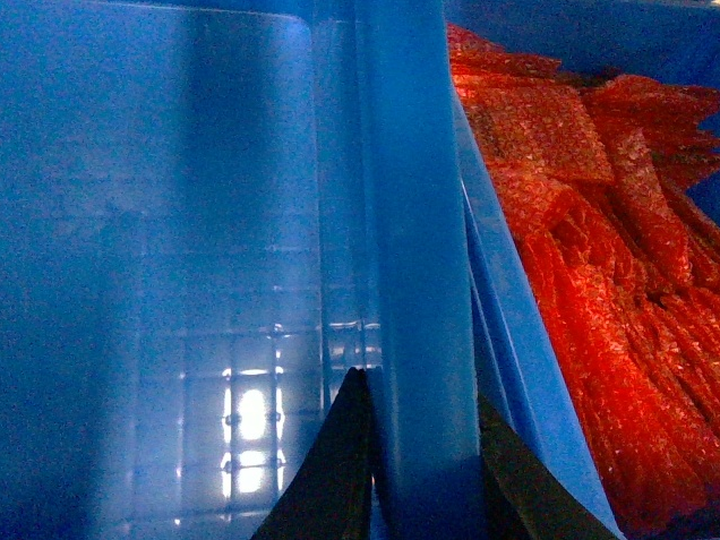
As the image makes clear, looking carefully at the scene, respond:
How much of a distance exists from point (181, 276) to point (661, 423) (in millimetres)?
251

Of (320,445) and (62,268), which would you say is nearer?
(320,445)

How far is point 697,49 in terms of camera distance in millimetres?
498

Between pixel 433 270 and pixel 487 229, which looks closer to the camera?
pixel 433 270

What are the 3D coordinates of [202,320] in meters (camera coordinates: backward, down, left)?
(-0.232, 0.026, 0.080)

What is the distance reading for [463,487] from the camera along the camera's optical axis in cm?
7.0

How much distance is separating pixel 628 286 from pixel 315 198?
0.780 feet

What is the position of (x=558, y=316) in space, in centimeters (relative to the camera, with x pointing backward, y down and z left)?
(-26.9, 2.8, -11.9)

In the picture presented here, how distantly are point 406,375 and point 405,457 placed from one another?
14 mm

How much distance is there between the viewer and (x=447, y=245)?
0.230ft

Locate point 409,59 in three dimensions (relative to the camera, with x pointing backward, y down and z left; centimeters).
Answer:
(-7.6, -3.5, -0.8)

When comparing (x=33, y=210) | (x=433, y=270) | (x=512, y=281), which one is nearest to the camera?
(x=433, y=270)

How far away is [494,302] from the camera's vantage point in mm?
187

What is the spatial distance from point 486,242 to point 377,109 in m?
0.146

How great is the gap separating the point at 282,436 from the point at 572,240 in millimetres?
249

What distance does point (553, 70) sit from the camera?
0.469 metres

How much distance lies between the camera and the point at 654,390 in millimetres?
243

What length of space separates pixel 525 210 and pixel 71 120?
0.298 m

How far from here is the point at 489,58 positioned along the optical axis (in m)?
0.449

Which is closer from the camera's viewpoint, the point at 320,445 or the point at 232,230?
the point at 320,445

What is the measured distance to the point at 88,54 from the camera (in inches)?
10.55

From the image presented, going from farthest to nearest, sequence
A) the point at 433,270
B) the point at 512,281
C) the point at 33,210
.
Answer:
the point at 33,210
the point at 512,281
the point at 433,270

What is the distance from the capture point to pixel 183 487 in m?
0.208
